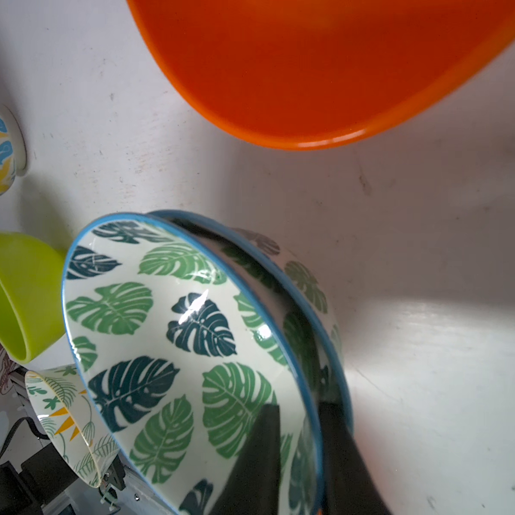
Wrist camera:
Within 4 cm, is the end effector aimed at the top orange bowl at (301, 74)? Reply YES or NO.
NO.
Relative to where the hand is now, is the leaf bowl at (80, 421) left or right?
Left.
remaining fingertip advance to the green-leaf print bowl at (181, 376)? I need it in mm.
~43 mm.
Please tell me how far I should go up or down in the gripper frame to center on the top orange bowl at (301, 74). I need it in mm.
Up by 94 mm.
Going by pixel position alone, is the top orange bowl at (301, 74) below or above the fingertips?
Above.
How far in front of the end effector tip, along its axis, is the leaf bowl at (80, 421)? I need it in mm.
~94 mm.
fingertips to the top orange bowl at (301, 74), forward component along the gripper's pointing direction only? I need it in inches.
~1.2 in.
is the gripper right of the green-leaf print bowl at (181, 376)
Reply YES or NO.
YES.
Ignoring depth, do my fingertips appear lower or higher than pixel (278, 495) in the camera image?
Higher.
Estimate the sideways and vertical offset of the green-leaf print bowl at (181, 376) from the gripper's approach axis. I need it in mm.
Left by 60 mm / down by 29 mm.
